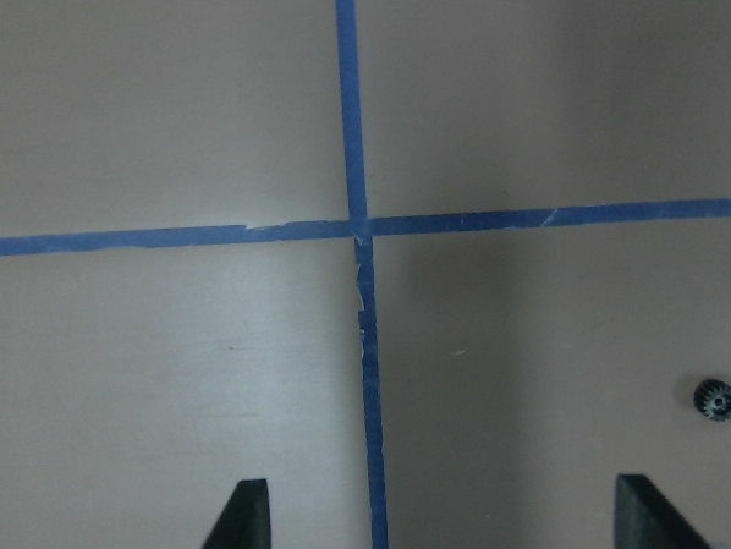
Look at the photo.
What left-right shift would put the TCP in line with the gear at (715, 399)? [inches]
6.6 right
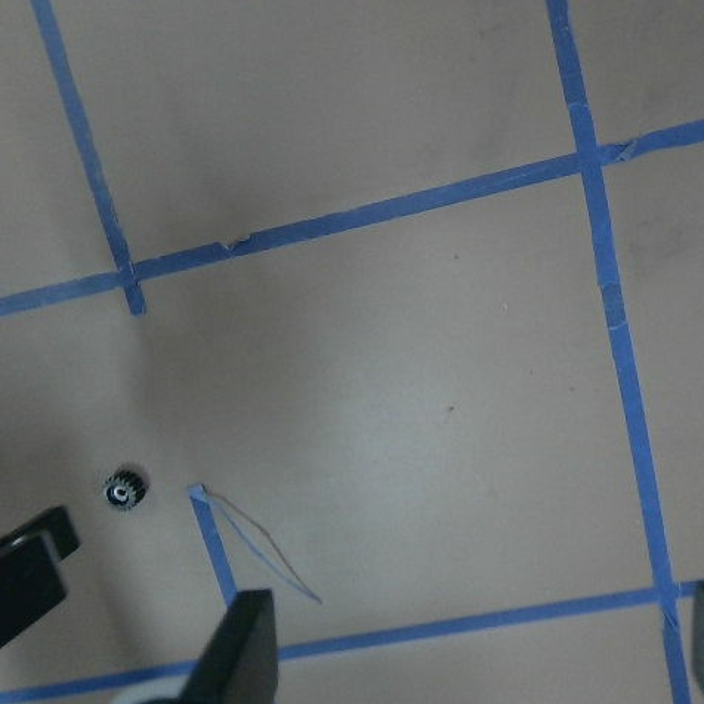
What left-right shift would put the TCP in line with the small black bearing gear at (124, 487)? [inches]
7.3 left
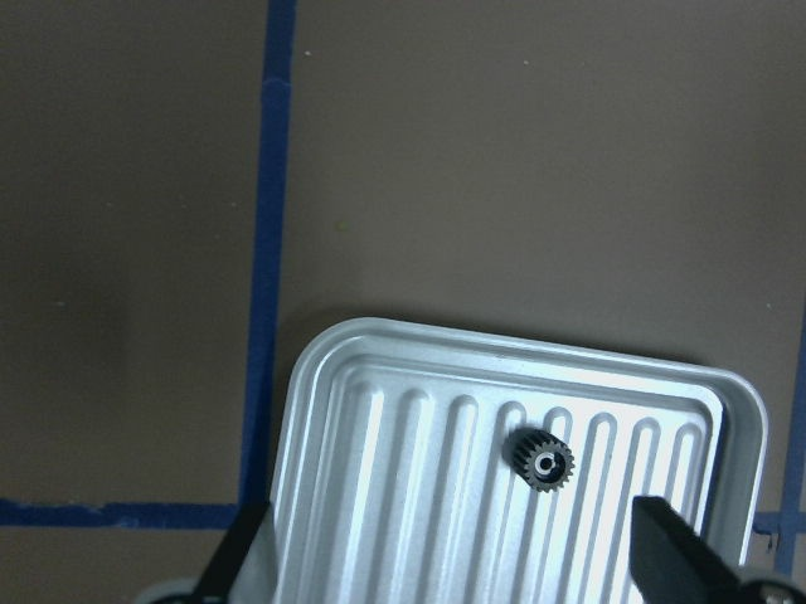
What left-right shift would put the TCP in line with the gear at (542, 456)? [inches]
1.6 right
